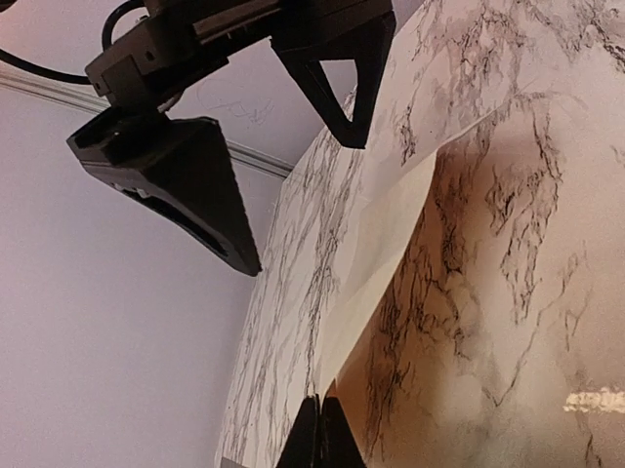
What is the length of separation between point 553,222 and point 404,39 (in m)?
0.287

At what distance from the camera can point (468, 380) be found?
117mm

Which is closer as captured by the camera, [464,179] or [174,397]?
[464,179]

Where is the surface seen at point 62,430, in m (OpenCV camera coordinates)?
(-0.522, 0.386, 0.452)

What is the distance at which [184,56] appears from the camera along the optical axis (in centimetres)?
6.7

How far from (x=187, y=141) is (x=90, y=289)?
661 mm

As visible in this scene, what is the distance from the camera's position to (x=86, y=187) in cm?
60.3

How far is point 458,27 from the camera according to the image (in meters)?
0.202

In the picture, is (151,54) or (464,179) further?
(464,179)

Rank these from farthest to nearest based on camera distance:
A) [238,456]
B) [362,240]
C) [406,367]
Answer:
[238,456] > [362,240] > [406,367]

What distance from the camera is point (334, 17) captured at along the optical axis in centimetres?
9.2

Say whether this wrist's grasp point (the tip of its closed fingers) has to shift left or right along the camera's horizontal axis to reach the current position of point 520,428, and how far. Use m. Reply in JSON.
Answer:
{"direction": "right", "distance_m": 0.068}

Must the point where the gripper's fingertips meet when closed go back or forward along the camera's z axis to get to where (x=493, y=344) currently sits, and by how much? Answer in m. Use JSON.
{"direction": "forward", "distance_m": 0.019}

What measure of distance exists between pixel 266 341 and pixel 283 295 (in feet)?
0.231

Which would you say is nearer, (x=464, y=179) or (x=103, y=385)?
(x=464, y=179)

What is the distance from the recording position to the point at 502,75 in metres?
0.147

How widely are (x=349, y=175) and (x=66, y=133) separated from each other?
72.2 cm

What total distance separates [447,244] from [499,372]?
0.240ft

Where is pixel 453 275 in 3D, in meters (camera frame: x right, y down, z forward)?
(0.064, 0.016, 0.148)

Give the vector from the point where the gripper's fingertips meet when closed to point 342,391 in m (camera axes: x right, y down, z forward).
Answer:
(0.015, 0.048, 0.113)

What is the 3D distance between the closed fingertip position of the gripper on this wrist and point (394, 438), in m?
0.077

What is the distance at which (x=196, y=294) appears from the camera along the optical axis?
644 mm

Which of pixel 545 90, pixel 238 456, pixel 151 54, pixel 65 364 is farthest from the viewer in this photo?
pixel 65 364

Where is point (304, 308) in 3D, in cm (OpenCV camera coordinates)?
(-1.5, 6.9, 33.2)

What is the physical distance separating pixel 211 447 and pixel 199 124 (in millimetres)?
690

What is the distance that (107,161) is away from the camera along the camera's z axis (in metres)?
0.085

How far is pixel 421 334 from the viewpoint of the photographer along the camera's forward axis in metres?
0.156
